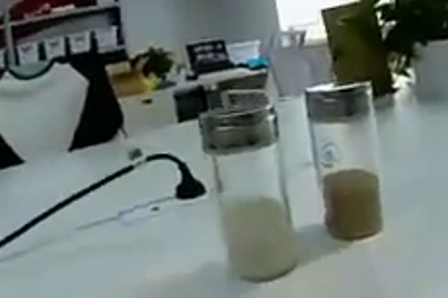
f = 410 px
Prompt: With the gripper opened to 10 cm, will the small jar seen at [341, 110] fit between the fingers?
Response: Yes.

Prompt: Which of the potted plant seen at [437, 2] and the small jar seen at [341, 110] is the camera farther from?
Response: The potted plant.

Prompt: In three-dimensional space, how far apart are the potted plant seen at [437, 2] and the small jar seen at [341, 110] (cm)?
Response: 63.3 cm.

